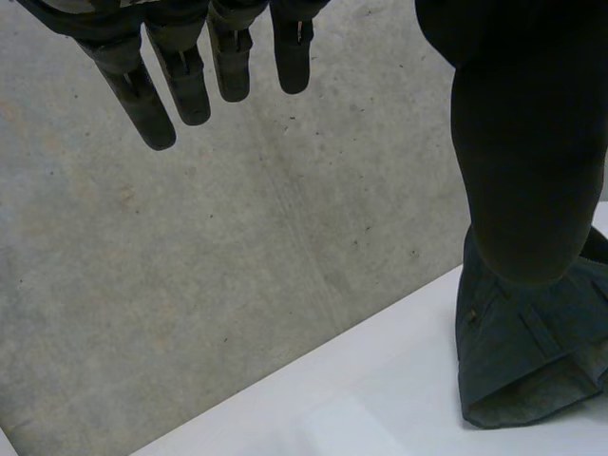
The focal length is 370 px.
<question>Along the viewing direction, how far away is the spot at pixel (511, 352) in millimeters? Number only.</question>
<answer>366</answer>
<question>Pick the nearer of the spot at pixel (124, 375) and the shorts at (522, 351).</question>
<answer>shorts at (522, 351)</answer>
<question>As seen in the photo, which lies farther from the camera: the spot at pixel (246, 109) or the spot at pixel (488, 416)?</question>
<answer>spot at pixel (246, 109)</answer>
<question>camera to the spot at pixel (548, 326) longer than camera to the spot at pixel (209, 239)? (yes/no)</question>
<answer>no</answer>
